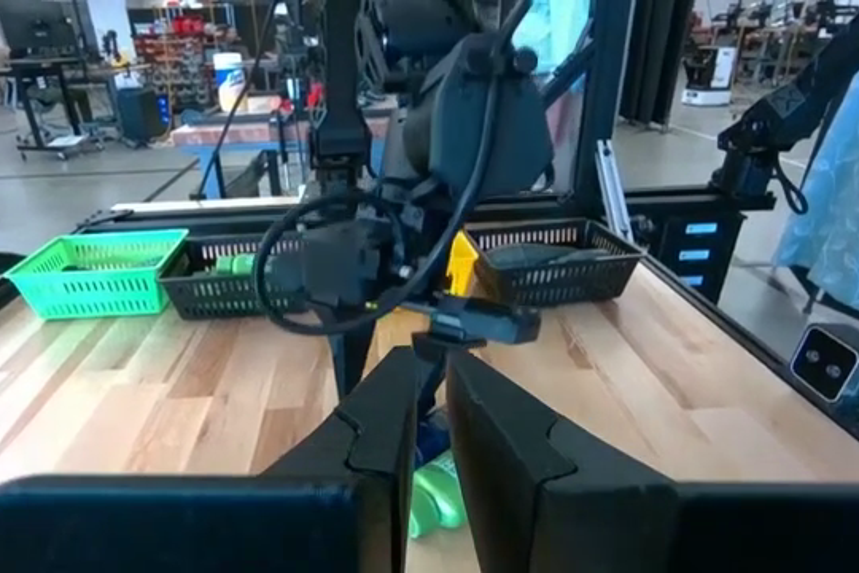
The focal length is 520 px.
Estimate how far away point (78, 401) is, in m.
0.407
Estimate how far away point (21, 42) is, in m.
4.248
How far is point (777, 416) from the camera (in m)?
0.366
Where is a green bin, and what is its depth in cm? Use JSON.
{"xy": [86, 277], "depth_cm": 50.1}
